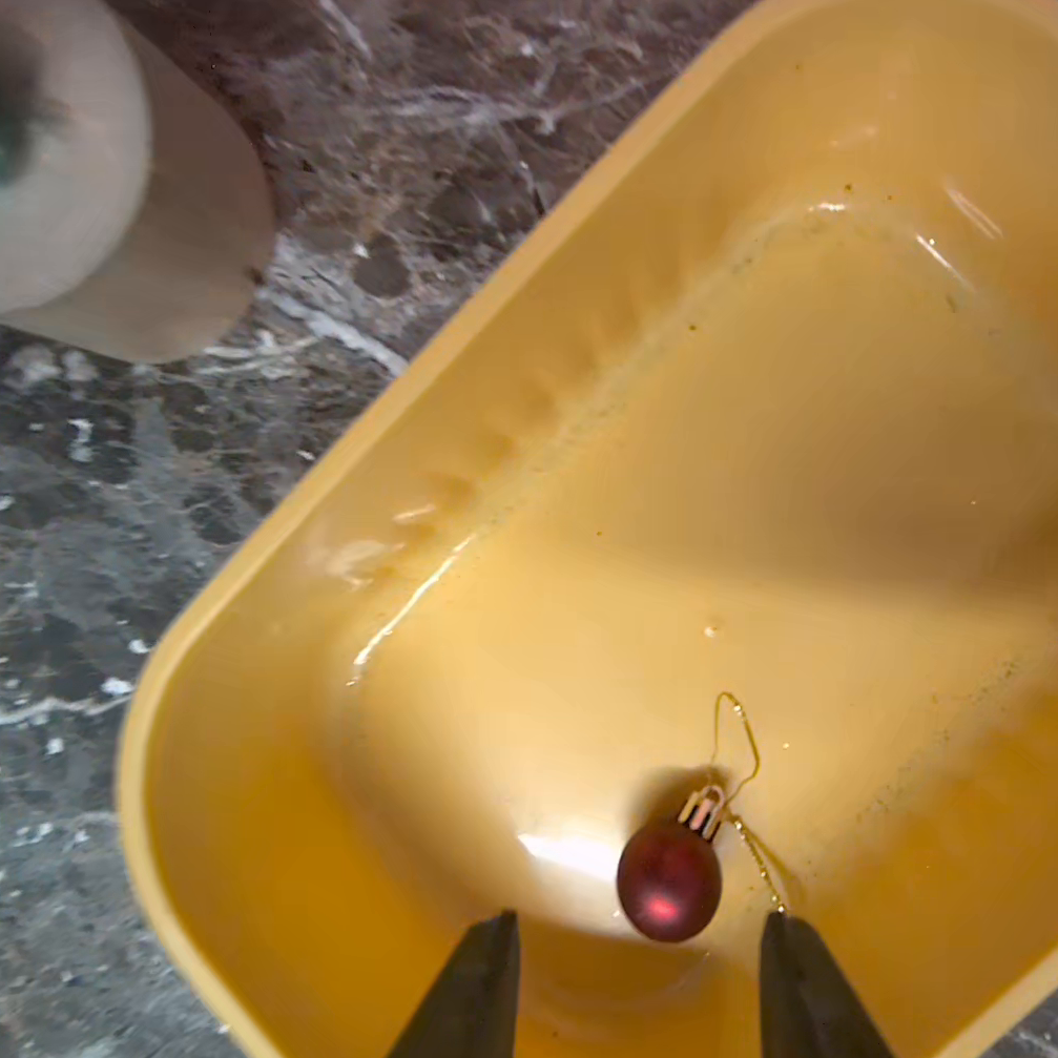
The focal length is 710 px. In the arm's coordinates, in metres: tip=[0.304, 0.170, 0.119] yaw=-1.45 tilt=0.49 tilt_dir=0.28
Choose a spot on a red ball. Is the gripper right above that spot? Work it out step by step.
Red ball: at (668, 870)
Spot straight below the gripper: (669, 753)
Offset right in the picture ≈ 0.000 m
Offset up in the picture ≈ -0.023 m
Picture right, in the arm's axes = (cos(yaw), sin(yaw)) = (cos(-1.45), sin(-1.45)) = (0.121, -0.993)
Picture up, in the arm's axes = (-sin(yaw), cos(yaw)) = (0.993, 0.121)
Move = offset right × picture right + offset up × picture up = 0.000 × (0.121, -0.993) + (-0.023) × (0.993, 0.121) = (-0.023, -0.003) m
New position = tip + move = (0.304, 0.170) + (-0.023, -0.003) = (0.281, 0.167) m
Distance to move = √((-0.023)² + (-0.003)²) = 0.023 m
Lined up (within 0.02 m)? 0.023 ≥ 0.02, so no
